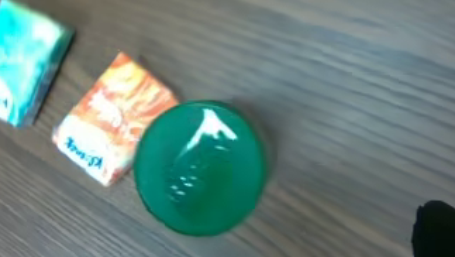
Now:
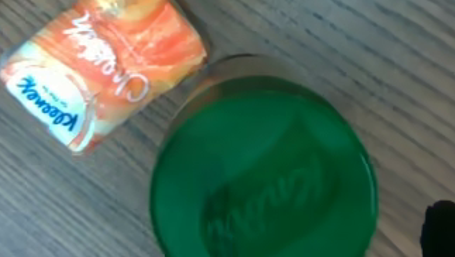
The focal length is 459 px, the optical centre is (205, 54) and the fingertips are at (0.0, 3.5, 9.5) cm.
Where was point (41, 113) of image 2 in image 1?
[80, 160]
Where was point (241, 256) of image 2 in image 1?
[191, 205]
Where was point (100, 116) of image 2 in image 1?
[116, 155]
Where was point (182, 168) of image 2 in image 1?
[150, 157]
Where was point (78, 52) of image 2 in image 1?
[97, 115]
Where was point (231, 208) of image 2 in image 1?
[180, 176]
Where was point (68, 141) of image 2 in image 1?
[99, 177]
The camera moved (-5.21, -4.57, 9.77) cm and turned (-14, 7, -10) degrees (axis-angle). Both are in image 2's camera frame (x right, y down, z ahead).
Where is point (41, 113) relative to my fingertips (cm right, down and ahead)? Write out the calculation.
In image 1: (80, 160)
Lens distortion: small
With the camera's turn undone = (80, 160) rotated by (14, -7, 10) degrees = (13, 20)
Shift in y = 20 - 113 = -93 px
Pixels from centre = 20 - 54 = -34 px
Depth = (focal length * move down - pixels from centre * move ahead) / shift = (459 * (-4.57) - (-34) * 9.77) / (-93) = (-2097.63 - (-332.18)) / (-93) = -1765.45 / (-93) = 19.0 cm
Right of the camera = (x - centre x) * depth / focal length = (41 - 205) * 19.0 / 459 = -6.8 cm
Down from the camera = (y - centre y) * depth / focal length = (113 - 54) * 19.0 / 459 = 2.4 cm
From the fingertips = (right, down, depth) - fingertips = (-6.8, 2.4, 19.0) - (0.0, 3.5, 9.5) = (-6.8, -1.1, 9.5) cm
If I closed now, would that point be between the fingertips? no
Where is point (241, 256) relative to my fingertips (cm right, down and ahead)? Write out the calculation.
In image 1: (191, 205)
Lens distortion: small
With the camera's turn undone = (191, 205) rotated by (14, -7, 10) degrees = (121, 80)
Shift in y = 80 - 256 = -176 px
Pixels from centre = 80 - 54 = 26 px
Depth = (focal length * move down - pixels from centre * move ahead) / shift = (459 * (-4.57) - 26 * 9.77) / (-176) = (-2097.63 - 254.02) / (-176) = -2351.65 / (-176) = 13.4 cm
Right of the camera = (x - centre x) * depth / focal length = (241 - 205) * 13.4 / 459 = 1.1 cm
Down from the camera = (y - centre y) * depth / focal length = (256 - 54) * 13.4 / 459 = 5.9 cm
From the fingertips = (right, down, depth) - fingertips = (1.1, 5.9, 13.4) - (0.0, 3.5, 9.5) = (1.1, 2.4, 3.9) cm
If I closed now, would that point be between the fingertips? no
